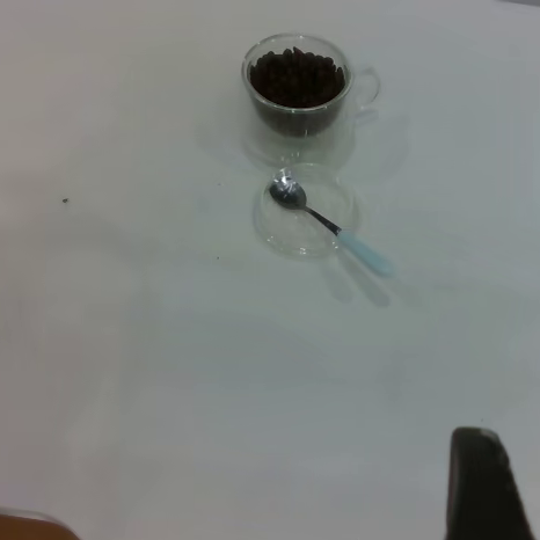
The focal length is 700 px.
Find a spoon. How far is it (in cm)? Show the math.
Position in the image: (286, 190)
Opposite edges: (273, 178), (382, 276)
Size in pixels = √((382 − 273)² + (276 − 178)²) = 147 px
Actual size ≈ 12.4 cm
Distance from the camera = focal length × actual size ÷ size in pixels = 700 × 12.4 ÷ 147 = 59.0 cm
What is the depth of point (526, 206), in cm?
58.9
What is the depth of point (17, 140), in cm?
59.4
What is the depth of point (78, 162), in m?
0.59
